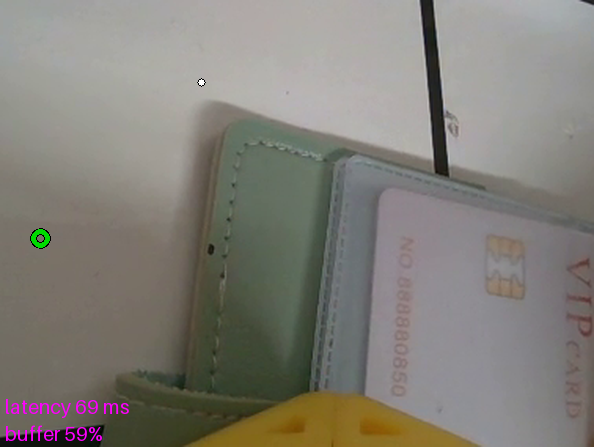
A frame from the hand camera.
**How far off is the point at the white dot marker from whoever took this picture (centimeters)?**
10.7

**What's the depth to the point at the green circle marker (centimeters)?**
9.1

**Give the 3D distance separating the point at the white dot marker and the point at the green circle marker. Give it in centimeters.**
3.7

